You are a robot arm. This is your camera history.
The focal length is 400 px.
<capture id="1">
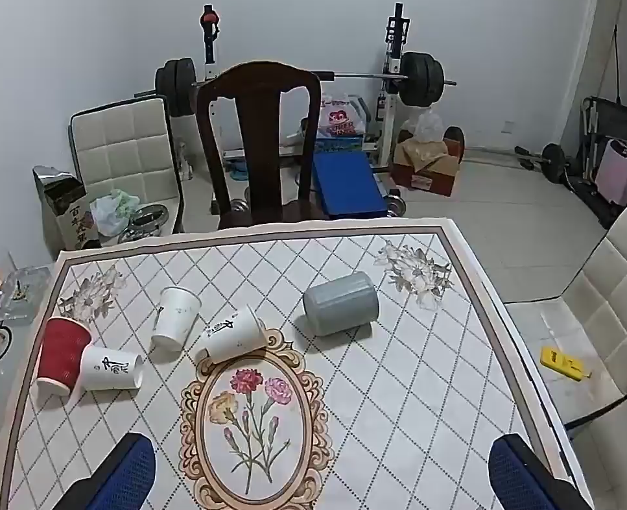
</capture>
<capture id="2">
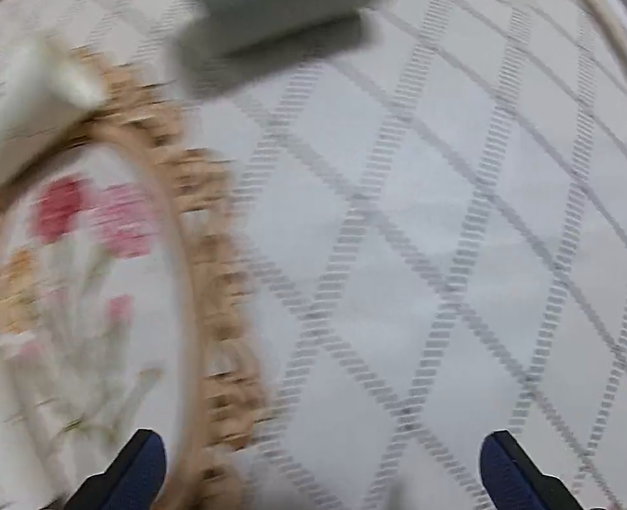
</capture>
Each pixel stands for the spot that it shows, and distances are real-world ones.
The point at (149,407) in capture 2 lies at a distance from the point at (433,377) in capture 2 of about 0.14 m.
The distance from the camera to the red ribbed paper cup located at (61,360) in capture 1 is 0.54 m.
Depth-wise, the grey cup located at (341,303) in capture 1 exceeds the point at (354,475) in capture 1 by 0.14 m.
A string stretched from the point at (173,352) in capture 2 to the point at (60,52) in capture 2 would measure 0.23 m.
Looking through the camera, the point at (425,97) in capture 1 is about 2.04 m away.
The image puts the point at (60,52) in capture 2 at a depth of 0.22 m.
